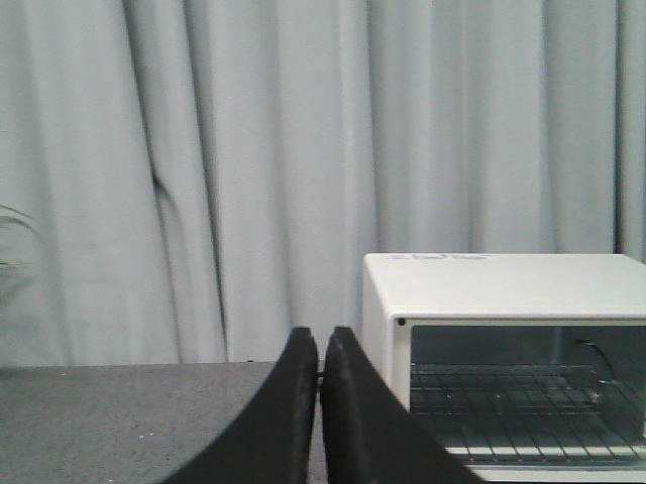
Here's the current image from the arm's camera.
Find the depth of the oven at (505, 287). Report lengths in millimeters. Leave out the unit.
547
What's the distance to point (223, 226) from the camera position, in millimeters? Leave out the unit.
749
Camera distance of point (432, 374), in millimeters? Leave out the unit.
677
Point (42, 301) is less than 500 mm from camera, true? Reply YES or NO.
NO
